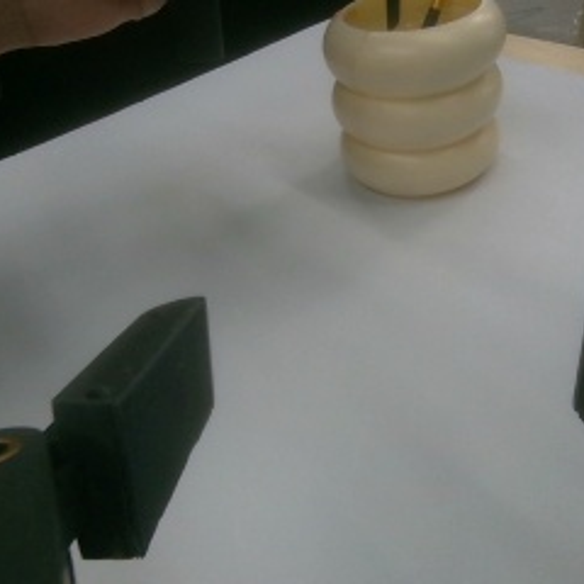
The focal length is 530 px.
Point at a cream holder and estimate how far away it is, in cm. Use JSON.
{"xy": [419, 88], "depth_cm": 27.8}
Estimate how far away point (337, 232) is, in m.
0.318
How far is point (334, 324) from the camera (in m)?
0.265
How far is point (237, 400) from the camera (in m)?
0.240
